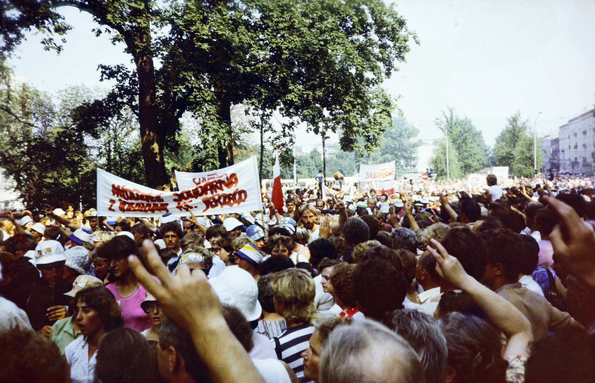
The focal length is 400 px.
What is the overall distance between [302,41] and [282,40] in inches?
29.3

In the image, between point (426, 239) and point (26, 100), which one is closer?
point (26, 100)

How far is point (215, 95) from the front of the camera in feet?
49.1

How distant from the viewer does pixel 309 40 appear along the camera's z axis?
14.5 meters

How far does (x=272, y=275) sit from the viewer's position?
3.28m

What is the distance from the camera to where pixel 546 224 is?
3.37 m

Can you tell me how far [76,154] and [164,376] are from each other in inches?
472

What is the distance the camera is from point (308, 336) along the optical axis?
2.68 metres

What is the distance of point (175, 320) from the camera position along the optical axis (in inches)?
36.4

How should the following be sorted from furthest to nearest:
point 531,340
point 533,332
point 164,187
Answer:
point 164,187
point 533,332
point 531,340

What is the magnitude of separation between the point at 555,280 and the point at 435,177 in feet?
131

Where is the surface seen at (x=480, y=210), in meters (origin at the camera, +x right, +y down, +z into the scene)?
(2.59, 0.27, 5.66)

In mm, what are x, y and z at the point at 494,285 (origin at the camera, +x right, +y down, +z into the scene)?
(1330, 634, 2695)

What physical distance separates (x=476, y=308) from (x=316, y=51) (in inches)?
551

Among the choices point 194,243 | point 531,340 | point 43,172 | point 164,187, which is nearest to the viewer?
point 531,340

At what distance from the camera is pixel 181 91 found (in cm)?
1360

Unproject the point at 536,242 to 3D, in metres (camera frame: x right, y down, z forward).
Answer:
(1.86, 0.40, 3.11)

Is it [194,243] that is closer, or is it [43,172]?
[194,243]

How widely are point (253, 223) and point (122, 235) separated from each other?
428cm

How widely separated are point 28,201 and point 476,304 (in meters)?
7.67

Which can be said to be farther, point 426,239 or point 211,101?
point 211,101

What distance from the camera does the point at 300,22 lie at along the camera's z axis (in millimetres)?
14078

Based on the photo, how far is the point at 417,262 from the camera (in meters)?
3.63
